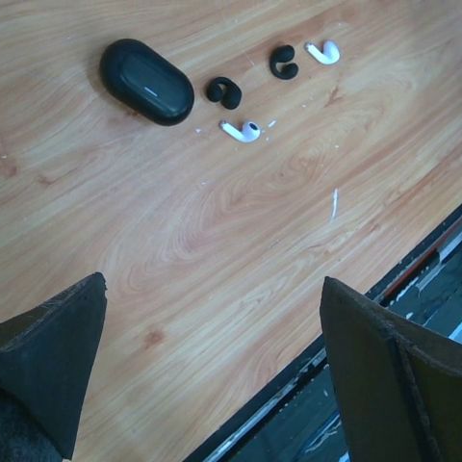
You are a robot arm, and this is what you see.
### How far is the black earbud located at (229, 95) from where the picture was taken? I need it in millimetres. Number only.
312

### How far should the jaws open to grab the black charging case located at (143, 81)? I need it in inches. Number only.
1.5

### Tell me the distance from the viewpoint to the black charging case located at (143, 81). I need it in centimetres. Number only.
26.3

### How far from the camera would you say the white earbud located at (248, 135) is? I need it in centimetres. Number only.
32.5

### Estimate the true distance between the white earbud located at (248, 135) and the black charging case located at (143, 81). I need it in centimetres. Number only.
9.6

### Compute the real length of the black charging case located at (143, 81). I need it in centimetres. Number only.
6.5

